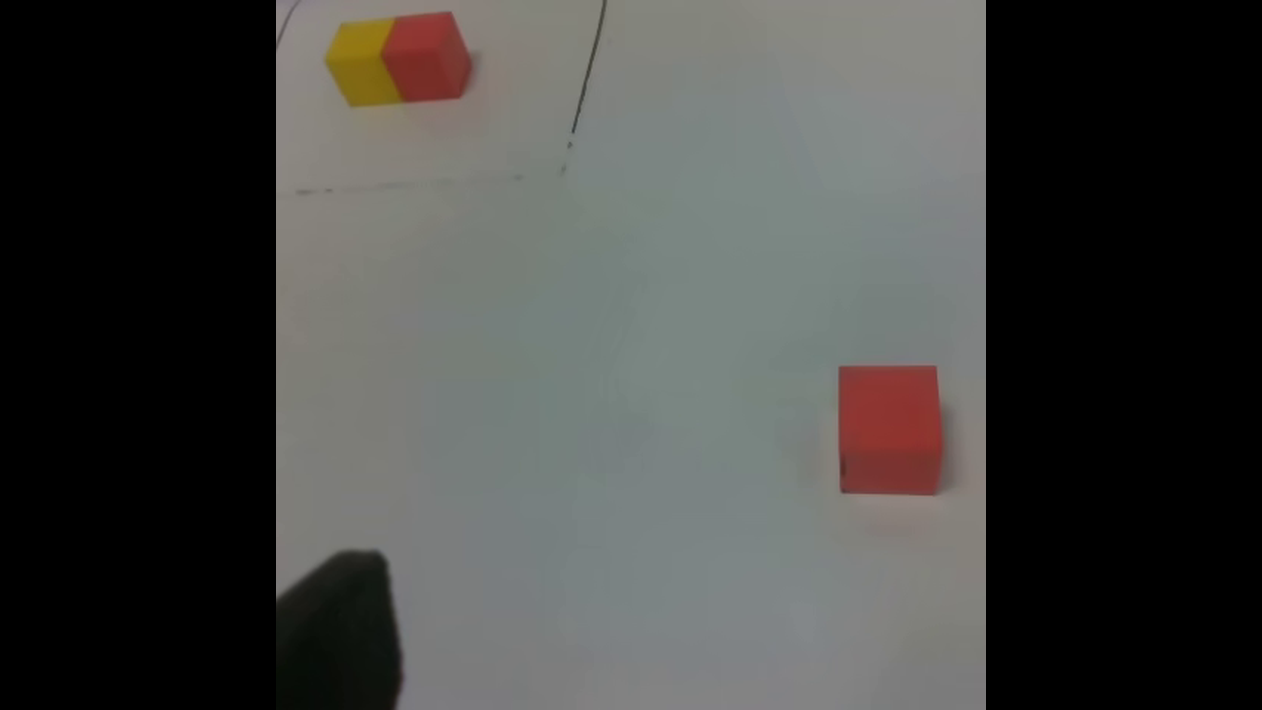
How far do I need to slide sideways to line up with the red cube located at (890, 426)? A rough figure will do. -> Probably 3 inches right.
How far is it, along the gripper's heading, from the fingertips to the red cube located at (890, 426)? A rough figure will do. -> Looks like 8 inches.
